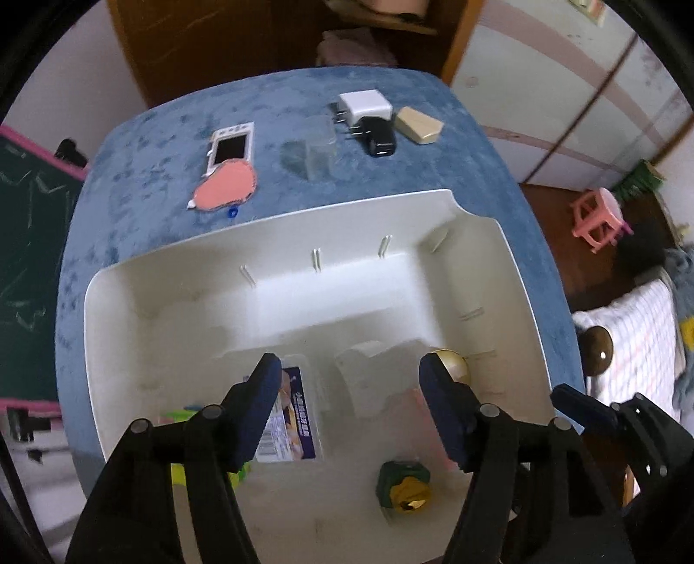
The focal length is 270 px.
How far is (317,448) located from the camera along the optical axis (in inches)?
6.38

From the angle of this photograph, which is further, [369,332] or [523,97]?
[523,97]

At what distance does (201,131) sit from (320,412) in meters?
0.379

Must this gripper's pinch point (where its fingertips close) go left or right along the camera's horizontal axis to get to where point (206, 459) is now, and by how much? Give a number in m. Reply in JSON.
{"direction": "left", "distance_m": 0.038}

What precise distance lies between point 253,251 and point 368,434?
0.554 feet

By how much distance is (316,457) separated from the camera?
0.525 feet

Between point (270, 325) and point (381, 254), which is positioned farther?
point (381, 254)

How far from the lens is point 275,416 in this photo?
0.166m

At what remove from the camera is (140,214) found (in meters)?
0.239

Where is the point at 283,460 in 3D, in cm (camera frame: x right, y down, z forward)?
(-4.6, 12.1, 15.7)

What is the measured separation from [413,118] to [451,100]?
0.491ft

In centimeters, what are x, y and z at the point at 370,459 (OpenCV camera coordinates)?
(1.9, 14.2, 19.1)

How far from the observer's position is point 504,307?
17.4 centimetres

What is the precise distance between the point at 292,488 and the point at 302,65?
149.2 centimetres

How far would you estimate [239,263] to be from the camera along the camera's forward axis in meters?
0.189

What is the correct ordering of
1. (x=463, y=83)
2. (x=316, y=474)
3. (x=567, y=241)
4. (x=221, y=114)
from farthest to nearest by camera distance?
(x=567, y=241) > (x=463, y=83) > (x=221, y=114) > (x=316, y=474)

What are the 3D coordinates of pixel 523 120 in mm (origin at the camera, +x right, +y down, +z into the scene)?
(713, -685, 743)

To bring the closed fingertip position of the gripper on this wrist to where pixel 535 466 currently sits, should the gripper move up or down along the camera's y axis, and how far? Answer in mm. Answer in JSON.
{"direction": "down", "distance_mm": 21}

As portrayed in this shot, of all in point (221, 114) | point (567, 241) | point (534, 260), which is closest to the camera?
point (534, 260)

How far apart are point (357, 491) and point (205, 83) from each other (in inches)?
61.62

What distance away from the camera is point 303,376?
0.577ft

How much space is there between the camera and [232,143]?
0.253m

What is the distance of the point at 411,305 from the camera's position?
232 millimetres

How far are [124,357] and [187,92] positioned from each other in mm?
1438

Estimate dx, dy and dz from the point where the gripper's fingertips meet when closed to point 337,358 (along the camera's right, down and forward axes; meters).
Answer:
(-0.008, 0.022, 0.083)

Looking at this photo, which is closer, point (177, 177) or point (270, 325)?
point (270, 325)

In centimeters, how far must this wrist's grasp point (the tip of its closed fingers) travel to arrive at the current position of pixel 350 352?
8.7
